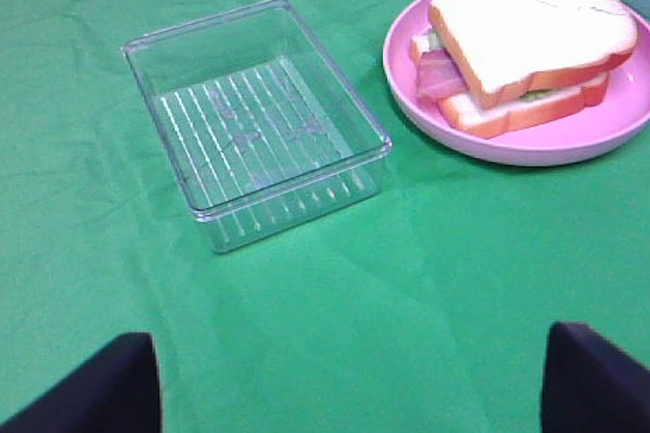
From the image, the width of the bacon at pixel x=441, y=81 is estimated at 3.0 centimetres.
